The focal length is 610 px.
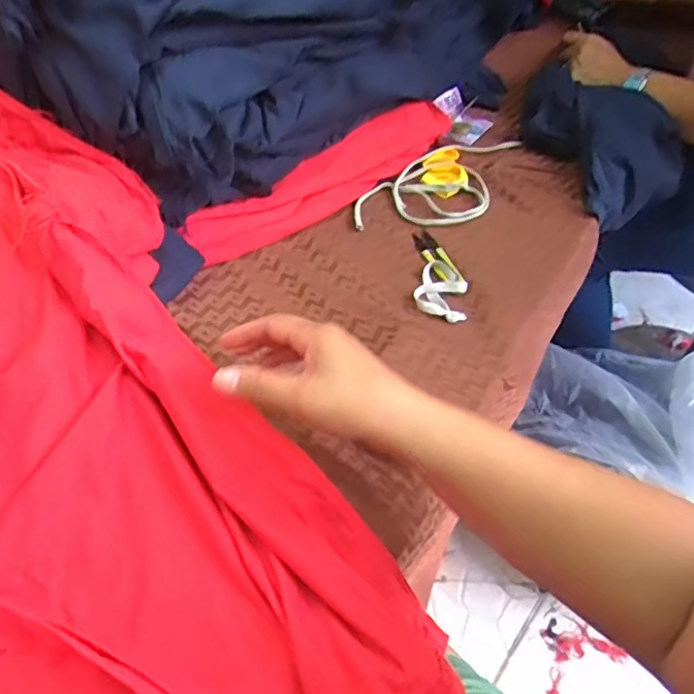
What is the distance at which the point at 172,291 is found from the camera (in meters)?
0.560

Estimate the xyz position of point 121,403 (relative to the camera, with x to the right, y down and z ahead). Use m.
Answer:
(-0.158, 0.040, 0.430)

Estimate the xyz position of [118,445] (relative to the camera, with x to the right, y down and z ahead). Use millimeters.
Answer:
(-158, 68, 422)

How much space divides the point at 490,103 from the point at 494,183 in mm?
186

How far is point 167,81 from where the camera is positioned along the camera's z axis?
1.608 ft

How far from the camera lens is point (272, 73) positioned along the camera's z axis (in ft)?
1.887

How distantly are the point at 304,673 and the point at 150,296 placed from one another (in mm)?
267

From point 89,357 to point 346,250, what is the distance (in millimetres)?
299

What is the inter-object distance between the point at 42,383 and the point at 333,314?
0.255 m

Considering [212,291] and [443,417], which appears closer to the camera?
[443,417]

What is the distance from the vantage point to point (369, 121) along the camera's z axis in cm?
72.2

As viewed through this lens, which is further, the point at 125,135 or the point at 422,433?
the point at 125,135

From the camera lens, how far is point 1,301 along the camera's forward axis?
0.433 meters

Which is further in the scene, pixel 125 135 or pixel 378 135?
pixel 378 135

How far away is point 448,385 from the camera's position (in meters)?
0.516

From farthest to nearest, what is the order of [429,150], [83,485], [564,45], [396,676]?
1. [564,45]
2. [429,150]
3. [83,485]
4. [396,676]

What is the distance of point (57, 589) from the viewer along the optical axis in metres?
0.380

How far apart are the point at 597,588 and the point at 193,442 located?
265 millimetres

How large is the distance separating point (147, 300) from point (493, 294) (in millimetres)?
330

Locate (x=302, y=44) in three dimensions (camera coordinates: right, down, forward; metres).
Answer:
(-0.044, -0.294, 0.595)

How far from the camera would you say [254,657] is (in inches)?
14.17

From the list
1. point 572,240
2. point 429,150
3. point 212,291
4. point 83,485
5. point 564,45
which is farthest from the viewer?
point 564,45

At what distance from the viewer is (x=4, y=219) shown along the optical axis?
45.3 cm
